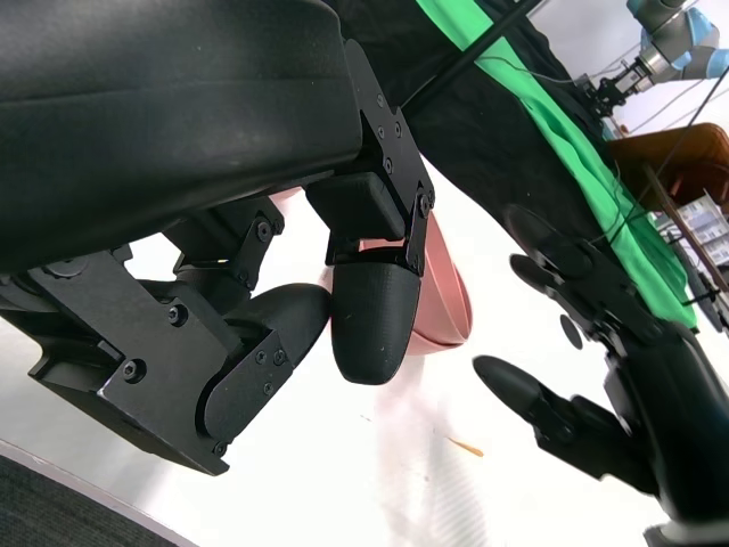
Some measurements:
### quick check: the surface at (407, 504) or the surface at (229, 84) closer to cam?
surface at (229, 84)

### How much distance separates the camera from the surface at (562, 193) (metres)? No need to be exact. Number only.
0.86

### Is it the case that the surface at (414, 382) is closer to the camera than the surface at (355, 455)?
no

